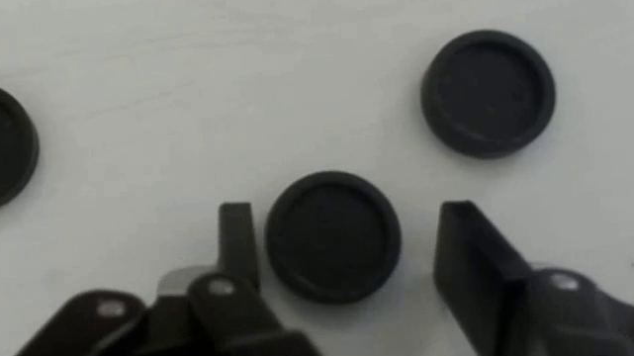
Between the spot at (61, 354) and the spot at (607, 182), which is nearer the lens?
The spot at (61, 354)
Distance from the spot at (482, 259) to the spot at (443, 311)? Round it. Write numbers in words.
Three centimetres
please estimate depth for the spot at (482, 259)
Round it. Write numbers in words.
Fifteen centimetres
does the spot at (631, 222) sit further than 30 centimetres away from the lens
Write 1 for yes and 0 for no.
0
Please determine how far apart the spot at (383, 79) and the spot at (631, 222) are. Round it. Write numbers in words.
Seven centimetres
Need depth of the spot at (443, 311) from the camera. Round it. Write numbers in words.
Eighteen centimetres
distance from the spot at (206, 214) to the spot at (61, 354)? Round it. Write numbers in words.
Seven centimetres
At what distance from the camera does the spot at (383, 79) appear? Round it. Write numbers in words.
Nineteen centimetres
